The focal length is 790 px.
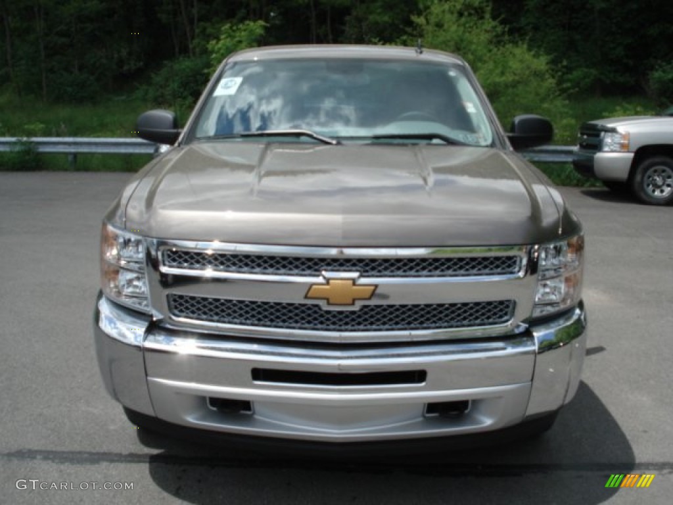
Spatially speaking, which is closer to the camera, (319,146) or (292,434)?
(292,434)

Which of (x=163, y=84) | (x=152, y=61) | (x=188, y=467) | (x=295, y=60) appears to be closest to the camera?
(x=188, y=467)

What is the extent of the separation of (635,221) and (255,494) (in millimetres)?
8181

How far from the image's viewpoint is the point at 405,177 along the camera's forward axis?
3391mm

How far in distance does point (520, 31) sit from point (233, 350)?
3172cm

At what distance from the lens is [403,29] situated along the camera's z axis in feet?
91.5

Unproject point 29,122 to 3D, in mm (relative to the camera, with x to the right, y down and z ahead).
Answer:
(-9370, -3967, 24156)

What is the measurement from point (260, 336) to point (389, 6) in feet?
89.8

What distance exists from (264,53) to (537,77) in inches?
425

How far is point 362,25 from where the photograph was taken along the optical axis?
30.3 meters

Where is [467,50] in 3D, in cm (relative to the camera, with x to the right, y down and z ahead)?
(242, -373, 1457)

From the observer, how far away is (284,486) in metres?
3.41

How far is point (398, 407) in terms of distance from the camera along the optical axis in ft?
9.71

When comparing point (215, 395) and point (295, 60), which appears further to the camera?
point (295, 60)

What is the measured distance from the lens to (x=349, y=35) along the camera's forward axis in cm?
3138

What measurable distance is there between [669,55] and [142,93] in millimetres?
20174

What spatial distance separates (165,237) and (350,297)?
74 cm

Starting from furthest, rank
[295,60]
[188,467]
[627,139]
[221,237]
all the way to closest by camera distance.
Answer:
1. [627,139]
2. [295,60]
3. [188,467]
4. [221,237]

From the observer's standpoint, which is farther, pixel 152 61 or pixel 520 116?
pixel 152 61

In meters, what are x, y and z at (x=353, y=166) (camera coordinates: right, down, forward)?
(0.08, -0.39, 3.56)

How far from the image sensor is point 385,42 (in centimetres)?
2616

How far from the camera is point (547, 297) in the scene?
3135mm

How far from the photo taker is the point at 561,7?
31.2 metres
